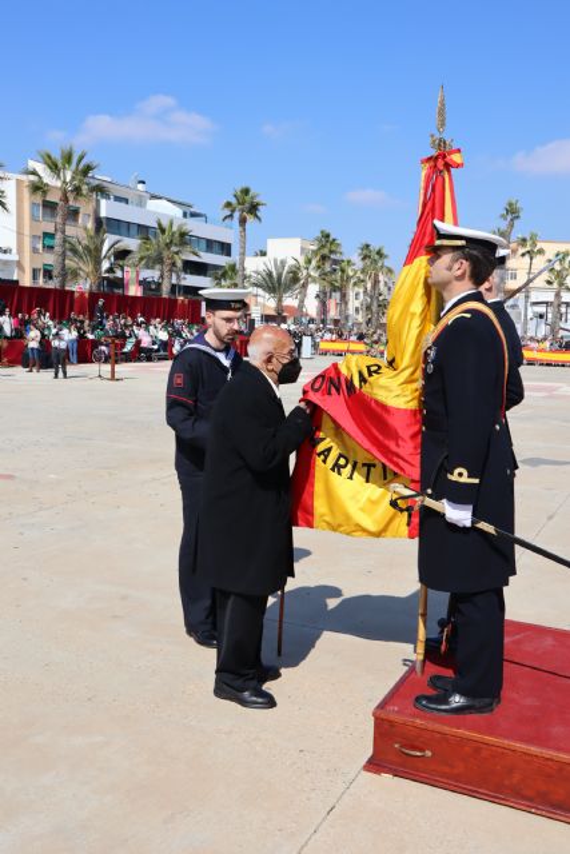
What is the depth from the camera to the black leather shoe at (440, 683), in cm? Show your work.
Opposite edges: (427, 683), (454, 683)
Physical size across the view ≈ 11.0 cm
Apparent size = 454 - 427 = 27 px
Focal length ≈ 820 px
Distance from the camera = focal length · physical size / apparent size = 820 · 11.0 / 27 = 334.1 cm
